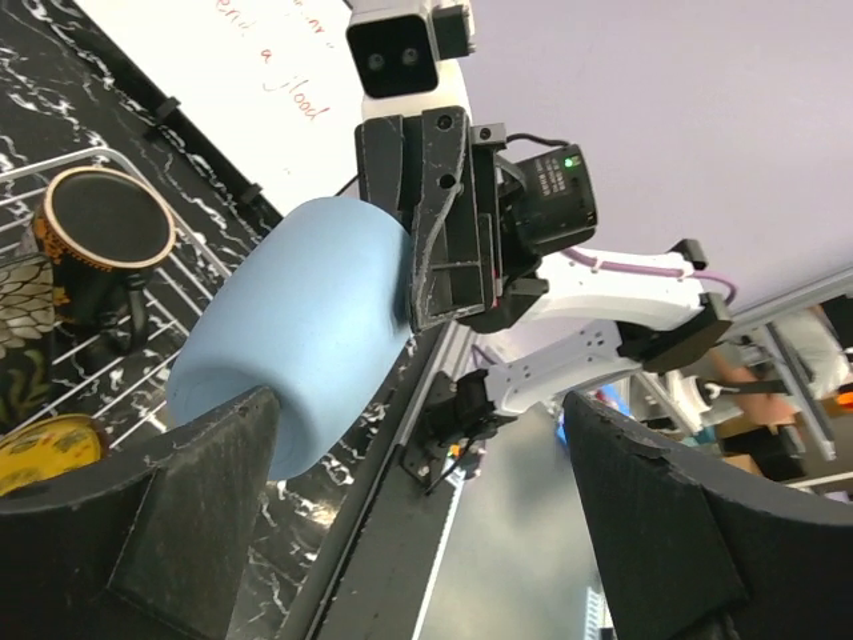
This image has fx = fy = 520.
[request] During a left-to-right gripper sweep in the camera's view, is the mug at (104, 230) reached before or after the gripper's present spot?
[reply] before
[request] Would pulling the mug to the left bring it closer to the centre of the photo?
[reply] no
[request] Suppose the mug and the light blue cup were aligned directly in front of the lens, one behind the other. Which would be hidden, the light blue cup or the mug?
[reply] the mug
